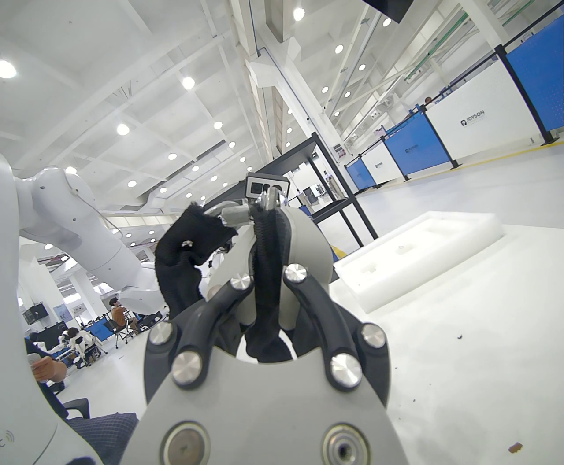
Operator: i need the depth for the surface at (131, 209)
(a) 4.46 metres (b) 6.61 metres
Robot: (b) 6.61 metres
Operator: Work out how far the surface at (311, 14) is from the camera's viewpoint.
(a) 13.34 metres (b) 3.71 metres (c) 7.03 metres
Robot: (b) 3.71 metres
Operator: Estimate the distance that separates the surface at (139, 51) and the surface at (131, 209).
(a) 4.82 metres (b) 10.17 metres
Robot: (a) 4.82 metres
Operator: Distance of the surface at (311, 14) relative to the surface at (478, 135)?
(a) 5.74 metres (b) 3.64 metres (c) 2.30 metres (d) 9.06 metres
Robot: (b) 3.64 metres
Operator: Need to know the nearer one: the surface at (257, 45) or the surface at (478, 135).
(a) the surface at (478, 135) (b) the surface at (257, 45)
Robot: (a) the surface at (478, 135)
Operator: Can you measure the surface at (257, 45) to the surface at (387, 167)?
(a) 0.53 metres (b) 1.90 metres (c) 3.62 metres (d) 1.00 metres
Robot: (c) 3.62 metres
